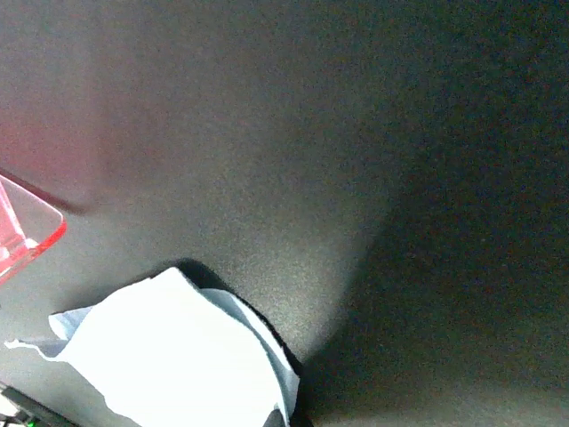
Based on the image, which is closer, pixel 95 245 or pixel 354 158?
pixel 354 158

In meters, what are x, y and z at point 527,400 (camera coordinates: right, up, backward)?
(0.040, -0.030, -0.062)

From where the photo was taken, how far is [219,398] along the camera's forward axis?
0.361ft

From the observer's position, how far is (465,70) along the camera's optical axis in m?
0.040

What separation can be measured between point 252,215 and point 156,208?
0.083 feet

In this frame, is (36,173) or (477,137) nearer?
(477,137)

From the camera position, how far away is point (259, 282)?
0.259 ft

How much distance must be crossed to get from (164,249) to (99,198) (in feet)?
0.065

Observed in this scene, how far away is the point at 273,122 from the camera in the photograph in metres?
0.054

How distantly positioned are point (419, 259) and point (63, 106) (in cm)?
7.2

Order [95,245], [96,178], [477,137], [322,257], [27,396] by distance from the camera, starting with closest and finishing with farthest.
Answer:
[477,137]
[322,257]
[96,178]
[95,245]
[27,396]

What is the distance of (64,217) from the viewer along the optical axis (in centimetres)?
10.5

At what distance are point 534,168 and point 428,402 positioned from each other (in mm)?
53

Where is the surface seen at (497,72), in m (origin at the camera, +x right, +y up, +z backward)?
(0.021, 0.014, -0.038)

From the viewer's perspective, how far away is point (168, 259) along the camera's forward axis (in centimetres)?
9.1

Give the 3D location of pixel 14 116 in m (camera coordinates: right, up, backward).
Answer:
(-0.062, 0.022, -0.087)

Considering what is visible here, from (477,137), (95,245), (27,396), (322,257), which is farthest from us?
(27,396)

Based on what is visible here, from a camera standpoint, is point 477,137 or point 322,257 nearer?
point 477,137

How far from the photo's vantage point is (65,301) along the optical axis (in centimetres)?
14.9

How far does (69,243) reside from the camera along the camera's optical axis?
0.373 ft

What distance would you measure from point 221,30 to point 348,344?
0.060 meters

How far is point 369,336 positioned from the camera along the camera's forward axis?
0.235 feet
